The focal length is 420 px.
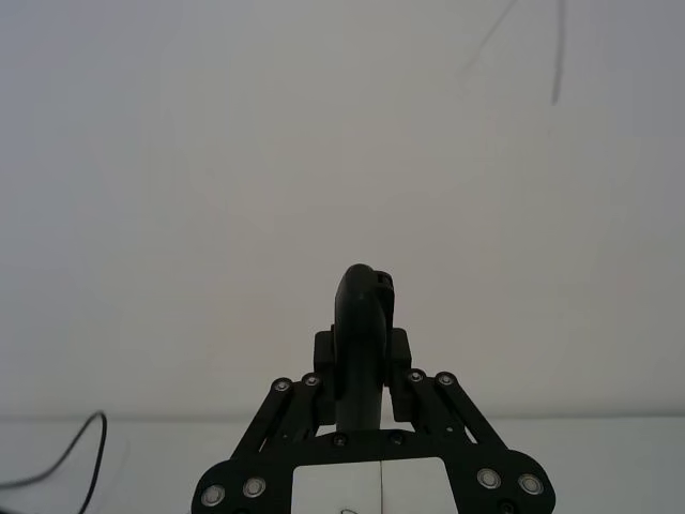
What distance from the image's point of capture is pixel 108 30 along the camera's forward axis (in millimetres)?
416

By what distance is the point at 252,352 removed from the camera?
513 mm

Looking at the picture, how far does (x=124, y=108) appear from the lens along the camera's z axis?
1.442 ft

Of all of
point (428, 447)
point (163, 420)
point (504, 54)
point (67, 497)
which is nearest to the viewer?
point (428, 447)

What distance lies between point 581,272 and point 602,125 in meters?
0.141

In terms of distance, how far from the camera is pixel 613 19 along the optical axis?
35.6cm

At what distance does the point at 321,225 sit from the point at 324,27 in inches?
7.45

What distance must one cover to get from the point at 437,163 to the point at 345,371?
12.05 inches

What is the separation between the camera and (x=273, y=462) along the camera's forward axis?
0.106 metres

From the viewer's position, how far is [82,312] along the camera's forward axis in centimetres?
53.5

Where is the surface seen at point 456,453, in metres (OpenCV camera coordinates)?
(0.029, 0.050, 0.107)

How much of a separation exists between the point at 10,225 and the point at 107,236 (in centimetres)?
12.7

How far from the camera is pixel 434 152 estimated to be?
409 millimetres

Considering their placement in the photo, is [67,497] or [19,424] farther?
[19,424]

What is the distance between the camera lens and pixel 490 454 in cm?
10.6

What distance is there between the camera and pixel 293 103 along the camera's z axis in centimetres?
41.4

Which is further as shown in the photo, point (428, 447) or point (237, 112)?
point (237, 112)

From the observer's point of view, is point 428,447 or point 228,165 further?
point 228,165

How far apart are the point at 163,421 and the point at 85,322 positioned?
6.42 inches

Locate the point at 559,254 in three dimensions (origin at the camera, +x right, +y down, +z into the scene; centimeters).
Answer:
(21.4, -0.3, 41.6)

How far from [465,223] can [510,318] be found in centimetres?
11.3

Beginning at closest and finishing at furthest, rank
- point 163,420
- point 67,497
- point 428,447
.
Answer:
point 428,447 < point 67,497 < point 163,420

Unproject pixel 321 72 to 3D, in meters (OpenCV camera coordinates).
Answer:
(-0.022, -0.177, 0.401)
